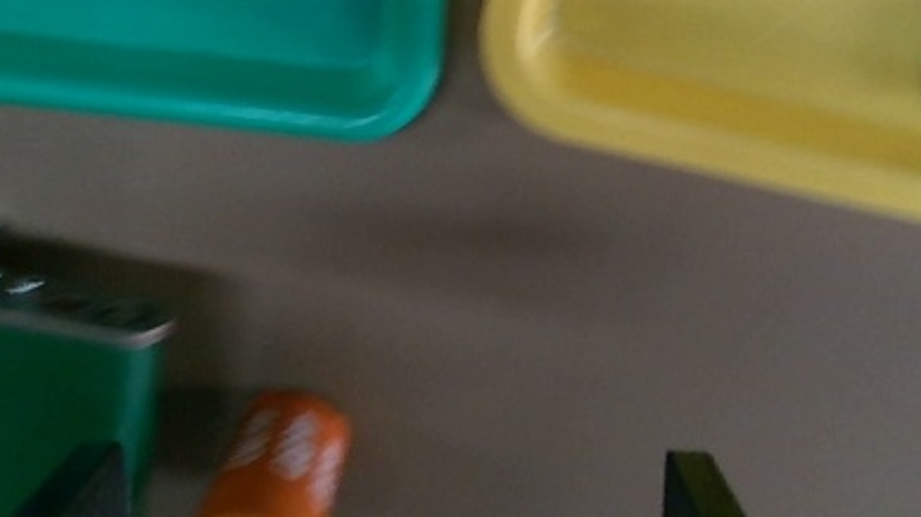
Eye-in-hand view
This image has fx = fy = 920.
### wrist view, how much up or down to line the jaws with the green tray at 312,39 (centimetres)? Tell me briefly.
Should be 8 centimetres up.

### quick check: the green tray at 312,39 left or right of the tool tip
Answer in a sentence.
That's left.

### Tell me the along-axis distance from the gripper's tips to the green tray at 312,39. I need it in centimetres. Tell me briefly.
Still 18 centimetres.

